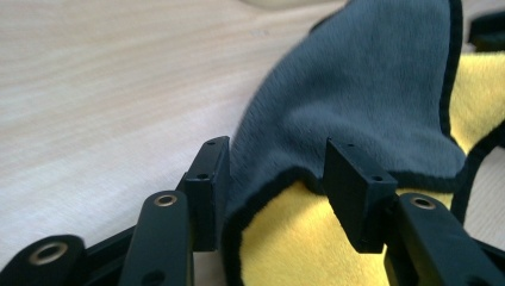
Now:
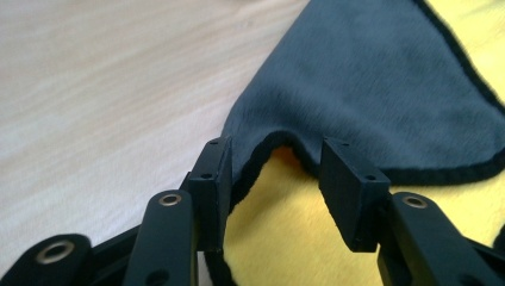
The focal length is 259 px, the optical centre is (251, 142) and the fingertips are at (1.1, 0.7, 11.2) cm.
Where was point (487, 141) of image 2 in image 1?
[451, 161]
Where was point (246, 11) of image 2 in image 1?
[264, 19]
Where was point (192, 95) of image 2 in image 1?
[209, 90]
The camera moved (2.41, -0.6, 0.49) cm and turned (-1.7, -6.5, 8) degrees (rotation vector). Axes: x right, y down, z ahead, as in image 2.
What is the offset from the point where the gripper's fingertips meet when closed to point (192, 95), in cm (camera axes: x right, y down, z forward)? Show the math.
Same point in image 1: (209, 90)
Lens distortion: small
With the camera's turn undone = (209, 90) rotated by (1.7, 6.5, -8) degrees = (231, 87)
Shift in x = 231 - 192 = 39 px
Pixels from centre = 231 - 251 = -20 px
Depth = (focal length * move right - pixels from centre * move ahead) / shift = (259 * 2.41 - (-20) * 0.49) / 39 = (624.19 - (-9.8)) / 39 = 633.99 / 39 = 16.3 cm
Right of the camera = (x - centre x) * depth / focal length = (192 - 251) * 16.3 / 259 = -3.7 cm
Down from the camera = (y - centre y) * depth / focal length = (95 - 142) * 16.3 / 259 = -3.0 cm
Offset = (right, down, depth) - fingertips = (-3.7, -3.0, 16.3) - (1.1, 0.7, 11.2) = (-4.8, -3.7, 5.1) cm
Between the fingers? no
